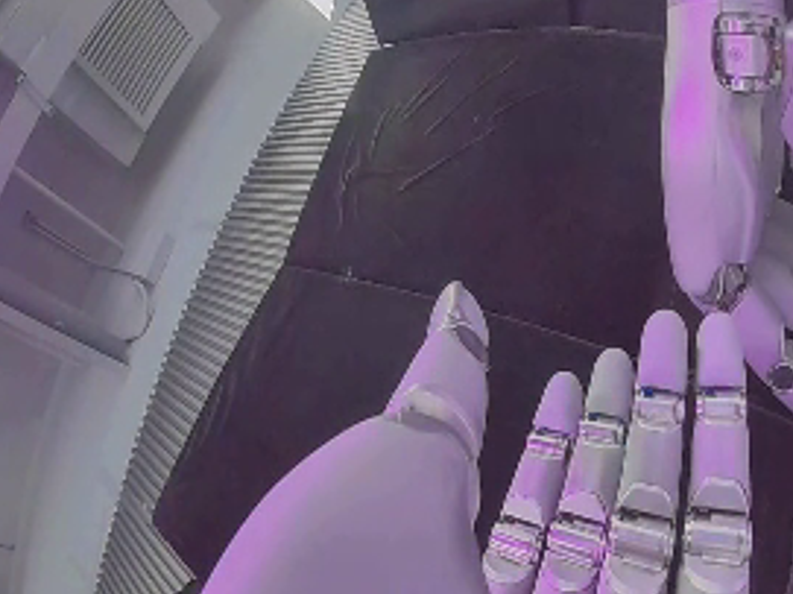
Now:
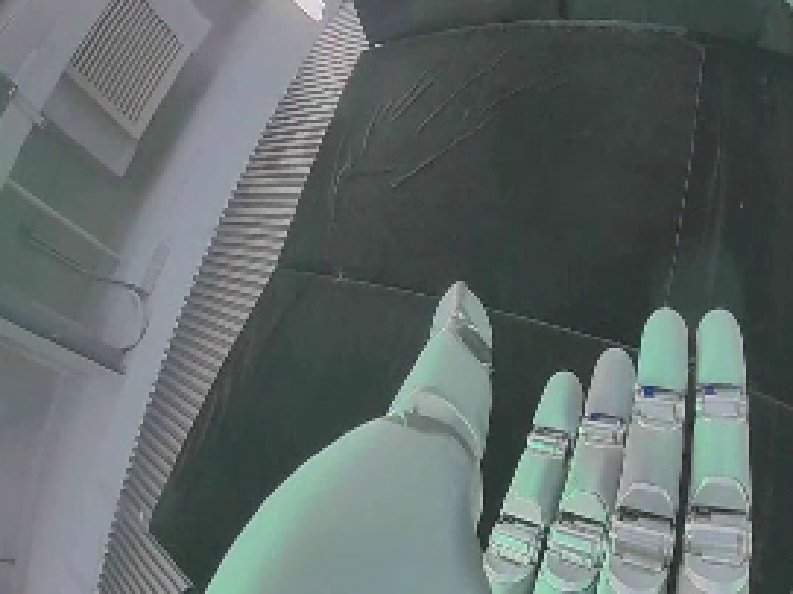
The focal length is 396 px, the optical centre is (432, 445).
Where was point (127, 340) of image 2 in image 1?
[131, 331]
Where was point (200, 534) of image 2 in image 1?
[202, 527]
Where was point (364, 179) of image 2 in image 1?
[372, 180]
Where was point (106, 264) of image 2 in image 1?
[112, 254]
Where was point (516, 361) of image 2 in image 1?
[514, 361]
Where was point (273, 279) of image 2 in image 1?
[279, 276]
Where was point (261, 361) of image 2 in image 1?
[267, 357]
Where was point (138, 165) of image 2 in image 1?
[145, 156]
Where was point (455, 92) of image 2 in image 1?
[464, 95]
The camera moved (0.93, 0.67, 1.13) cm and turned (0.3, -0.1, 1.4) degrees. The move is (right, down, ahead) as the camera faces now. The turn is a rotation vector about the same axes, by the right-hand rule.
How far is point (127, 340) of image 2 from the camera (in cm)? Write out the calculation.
In image 1: (131, 331)
Lens distortion: too large to triangulate
Estimated depth: about 131.3 cm
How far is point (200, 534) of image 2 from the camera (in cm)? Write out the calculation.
In image 1: (202, 527)
Lens distortion: too large to triangulate
Estimated depth: about 83.9 cm
